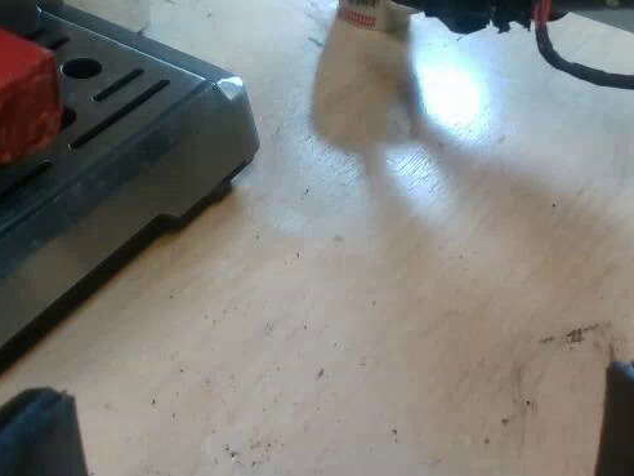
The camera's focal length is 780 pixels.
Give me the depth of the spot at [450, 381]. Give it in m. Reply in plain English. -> The estimated depth of the spot at [450, 381] from the camera is 0.323 metres.
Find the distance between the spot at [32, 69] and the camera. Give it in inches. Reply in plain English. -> The range from the camera to the spot at [32, 69] is 5.2 inches.
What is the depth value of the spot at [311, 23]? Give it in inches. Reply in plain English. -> The spot at [311, 23] sits 20.9 inches from the camera.
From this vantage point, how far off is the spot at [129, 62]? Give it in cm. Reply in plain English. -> The spot at [129, 62] sits 38.2 centimetres from the camera.
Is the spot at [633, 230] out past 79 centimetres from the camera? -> no
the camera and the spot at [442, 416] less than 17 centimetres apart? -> no
